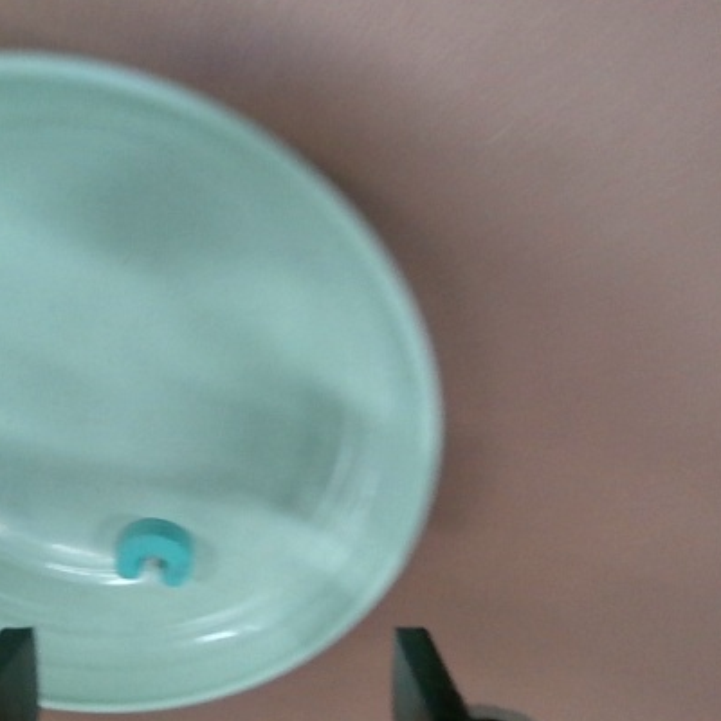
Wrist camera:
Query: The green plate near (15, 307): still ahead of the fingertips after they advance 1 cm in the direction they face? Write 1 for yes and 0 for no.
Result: 1
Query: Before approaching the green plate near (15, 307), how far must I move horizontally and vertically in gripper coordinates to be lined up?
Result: To center the green plate near (15, 307) on the tool axis, the gripper moves 2.2 in left and 3.2 in up.
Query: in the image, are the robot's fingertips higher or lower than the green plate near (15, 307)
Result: The robot's fingertips are lower in the image.
